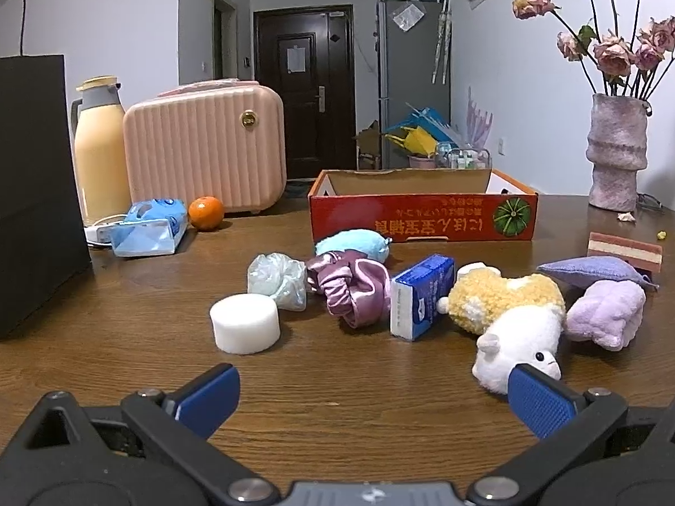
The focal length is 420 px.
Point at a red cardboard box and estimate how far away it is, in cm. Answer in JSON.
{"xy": [400, 203], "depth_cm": 57.3}
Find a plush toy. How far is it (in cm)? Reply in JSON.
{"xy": [482, 295], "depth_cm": 34.0}
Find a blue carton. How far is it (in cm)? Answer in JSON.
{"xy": [416, 290], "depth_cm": 34.3}
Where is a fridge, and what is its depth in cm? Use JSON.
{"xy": [404, 53], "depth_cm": 298.3}
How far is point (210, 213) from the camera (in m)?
0.668
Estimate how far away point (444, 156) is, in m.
2.405
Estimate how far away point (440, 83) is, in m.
3.083
